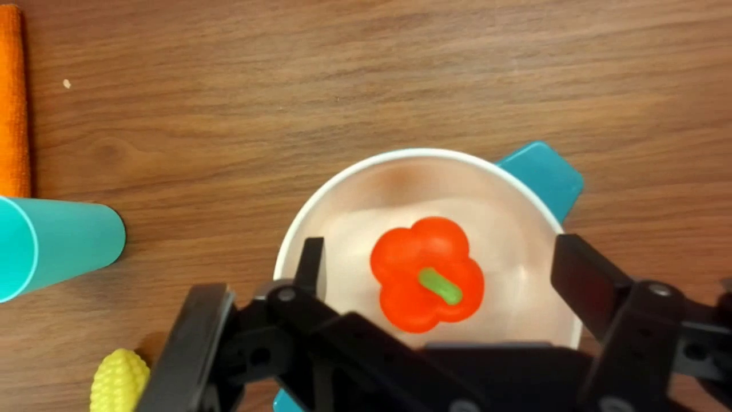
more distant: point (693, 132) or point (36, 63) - point (36, 63)
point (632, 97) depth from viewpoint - 217 mm
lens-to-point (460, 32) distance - 227 mm
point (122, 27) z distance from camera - 251 mm
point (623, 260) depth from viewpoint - 219 mm
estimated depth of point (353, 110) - 234 mm
